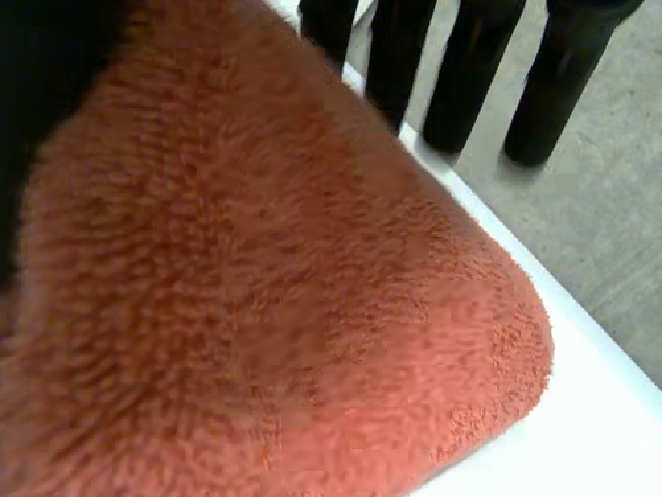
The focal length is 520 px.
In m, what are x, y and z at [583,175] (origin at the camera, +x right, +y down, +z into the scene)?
(0.310, -0.090, 0.645)

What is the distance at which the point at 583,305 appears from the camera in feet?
2.062

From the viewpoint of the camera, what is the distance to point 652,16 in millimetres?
618

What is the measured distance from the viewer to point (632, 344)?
1.955 ft

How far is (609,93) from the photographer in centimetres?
63.6

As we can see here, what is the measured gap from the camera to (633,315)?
59.8 cm

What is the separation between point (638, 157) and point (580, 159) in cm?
6.3

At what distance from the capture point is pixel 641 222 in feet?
1.979

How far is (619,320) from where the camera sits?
60.5cm

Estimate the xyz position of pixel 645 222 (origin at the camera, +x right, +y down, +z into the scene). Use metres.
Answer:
(0.360, -0.030, 0.600)

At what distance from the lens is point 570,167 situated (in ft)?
2.150

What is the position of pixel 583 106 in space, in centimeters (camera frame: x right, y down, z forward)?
(31.3, -17.7, 65.2)

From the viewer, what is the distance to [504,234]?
25.97 inches
